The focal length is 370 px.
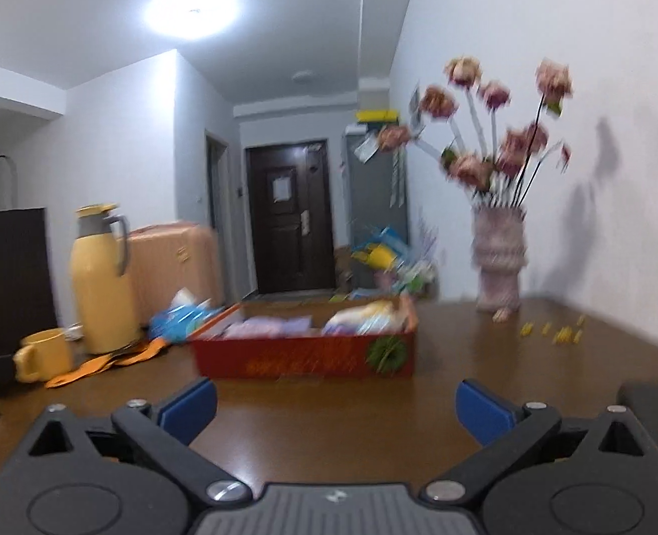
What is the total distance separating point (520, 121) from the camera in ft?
3.201

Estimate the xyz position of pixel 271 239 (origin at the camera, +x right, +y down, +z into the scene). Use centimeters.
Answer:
(-80.5, -40.1, 519.4)

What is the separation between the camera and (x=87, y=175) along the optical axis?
2.926m

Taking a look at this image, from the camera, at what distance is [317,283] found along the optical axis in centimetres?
523.8

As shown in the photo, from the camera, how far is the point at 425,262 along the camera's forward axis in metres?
2.500

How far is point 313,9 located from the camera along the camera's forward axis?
97.72 inches

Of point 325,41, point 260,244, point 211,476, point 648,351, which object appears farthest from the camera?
point 260,244

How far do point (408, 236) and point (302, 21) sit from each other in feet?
7.158

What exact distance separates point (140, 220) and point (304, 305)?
2801 mm

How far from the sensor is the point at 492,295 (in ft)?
2.609

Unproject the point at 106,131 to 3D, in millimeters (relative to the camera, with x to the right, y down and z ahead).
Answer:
(-2081, -1306, 2884)

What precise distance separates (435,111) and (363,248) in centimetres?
261.6

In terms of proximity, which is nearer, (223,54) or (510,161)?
(510,161)

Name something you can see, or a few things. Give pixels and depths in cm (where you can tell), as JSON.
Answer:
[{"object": "orange cloth", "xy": [103, 366], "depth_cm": 57.9}, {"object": "blue plastic packet", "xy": [179, 318], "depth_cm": 72.1}, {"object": "folded lilac cloth", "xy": [269, 328]}, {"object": "red open box", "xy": [304, 356], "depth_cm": 49.7}, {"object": "yellow mug", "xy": [43, 354], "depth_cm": 51.3}]

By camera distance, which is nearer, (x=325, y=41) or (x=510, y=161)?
(x=510, y=161)

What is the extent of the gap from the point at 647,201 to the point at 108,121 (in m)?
3.785

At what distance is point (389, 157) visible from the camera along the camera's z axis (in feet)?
10.827

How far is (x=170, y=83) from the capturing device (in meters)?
2.835
